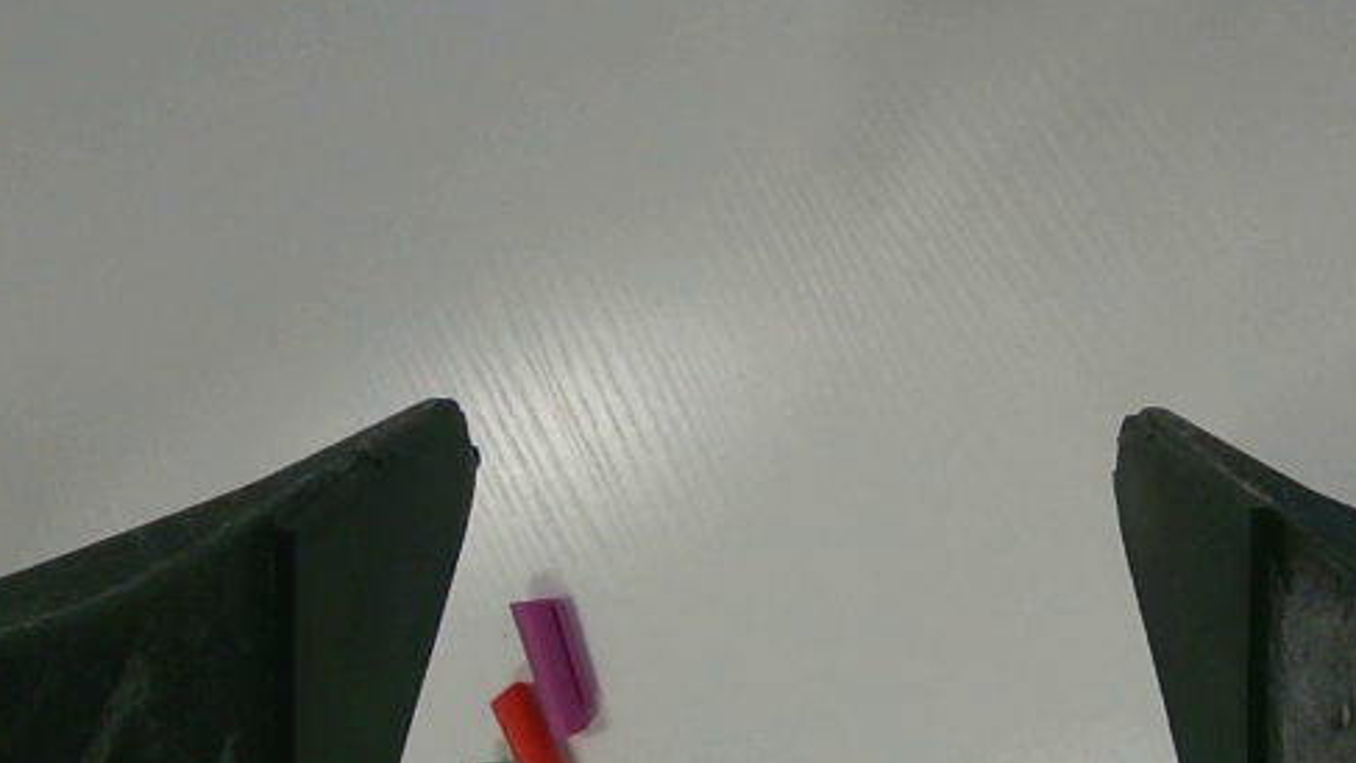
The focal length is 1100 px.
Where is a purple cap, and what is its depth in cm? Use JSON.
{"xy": [544, 622], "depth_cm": 32.3}
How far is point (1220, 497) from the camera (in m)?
0.11
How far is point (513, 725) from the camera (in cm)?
32.1
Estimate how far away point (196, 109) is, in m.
0.39
